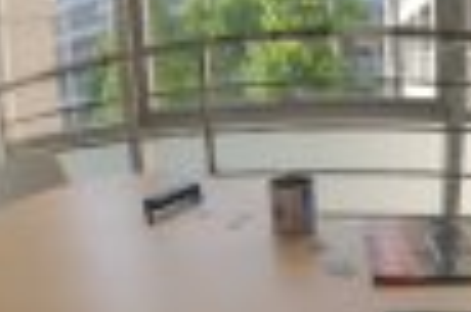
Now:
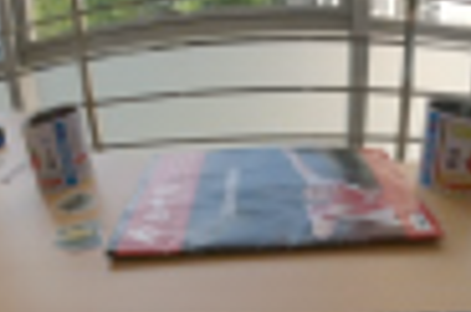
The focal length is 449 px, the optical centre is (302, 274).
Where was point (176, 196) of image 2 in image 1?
[399, 247]
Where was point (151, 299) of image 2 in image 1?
[414, 303]
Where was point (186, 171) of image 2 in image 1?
[395, 233]
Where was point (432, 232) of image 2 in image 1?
out of view
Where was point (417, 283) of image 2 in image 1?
out of view
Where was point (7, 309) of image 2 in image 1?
[308, 307]
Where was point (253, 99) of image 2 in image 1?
[362, 180]
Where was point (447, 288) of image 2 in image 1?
out of view
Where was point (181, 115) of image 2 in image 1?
hidden
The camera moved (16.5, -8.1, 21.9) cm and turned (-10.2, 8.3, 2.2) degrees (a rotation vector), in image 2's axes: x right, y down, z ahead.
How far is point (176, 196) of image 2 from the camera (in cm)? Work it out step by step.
In image 1: (399, 247)
Lens distortion: too large to triangulate
Depth by eye ≈ 41.7 cm
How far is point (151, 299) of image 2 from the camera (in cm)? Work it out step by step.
In image 1: (414, 303)
Lens distortion: too large to triangulate
Depth by eye ≈ 31.0 cm
